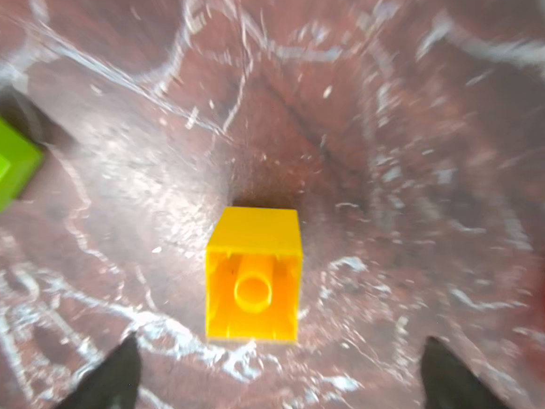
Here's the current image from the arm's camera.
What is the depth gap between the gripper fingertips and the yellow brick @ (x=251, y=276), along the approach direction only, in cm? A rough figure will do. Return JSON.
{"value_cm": 2}

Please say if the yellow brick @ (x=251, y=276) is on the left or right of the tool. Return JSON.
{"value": "left"}

